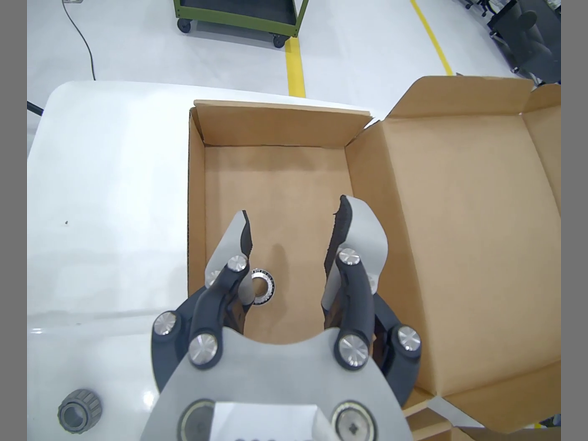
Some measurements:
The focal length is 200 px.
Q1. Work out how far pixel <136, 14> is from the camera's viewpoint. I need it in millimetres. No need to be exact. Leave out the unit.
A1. 973

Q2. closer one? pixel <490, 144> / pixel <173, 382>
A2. pixel <173, 382>

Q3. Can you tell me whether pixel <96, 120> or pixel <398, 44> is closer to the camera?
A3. pixel <96, 120>

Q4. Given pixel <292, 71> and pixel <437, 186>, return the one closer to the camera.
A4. pixel <437, 186>

